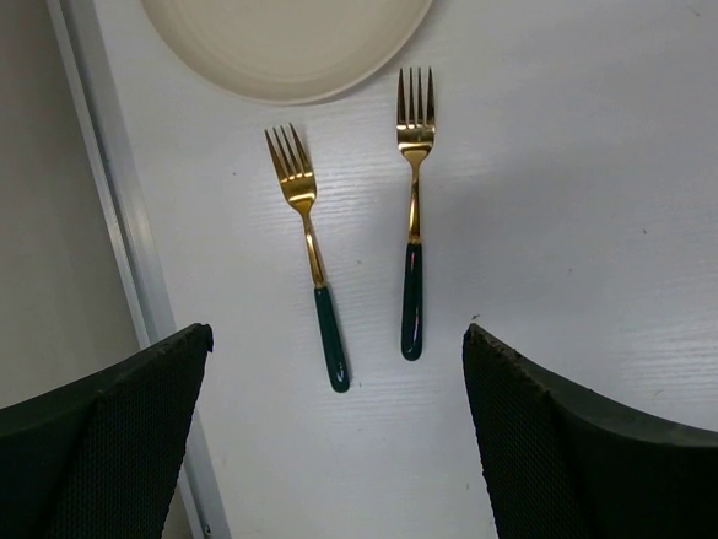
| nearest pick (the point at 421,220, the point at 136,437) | The point at 136,437. |
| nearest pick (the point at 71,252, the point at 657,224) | The point at 657,224. |
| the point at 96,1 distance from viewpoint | 0.323 m. |
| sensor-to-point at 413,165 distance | 0.316 m. |
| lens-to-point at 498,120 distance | 0.305 m. |
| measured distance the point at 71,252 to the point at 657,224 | 0.407 m. |
